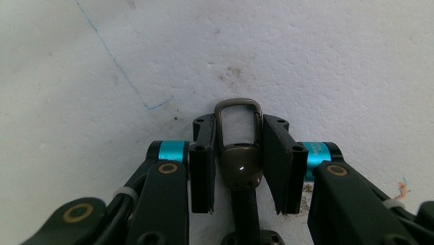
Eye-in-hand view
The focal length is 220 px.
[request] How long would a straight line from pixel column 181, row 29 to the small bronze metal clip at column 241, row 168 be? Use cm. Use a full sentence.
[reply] The straight-line distance between pixel column 181, row 29 and the small bronze metal clip at column 241, row 168 is 6.5 centimeters.
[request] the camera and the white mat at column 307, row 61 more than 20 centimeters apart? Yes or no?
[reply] no
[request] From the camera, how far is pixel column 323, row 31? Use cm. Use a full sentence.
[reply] In camera coordinates, pixel column 323, row 31 has a depth of 9.8 centimeters.
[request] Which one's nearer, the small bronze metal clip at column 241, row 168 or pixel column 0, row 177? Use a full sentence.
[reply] Of pixel column 0, row 177 and the small bronze metal clip at column 241, row 168, the one nearer the lens is the small bronze metal clip at column 241, row 168.
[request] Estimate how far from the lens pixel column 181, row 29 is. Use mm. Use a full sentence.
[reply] Pixel column 181, row 29 is at a depth of 97 millimeters.
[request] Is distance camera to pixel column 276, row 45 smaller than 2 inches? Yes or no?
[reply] no
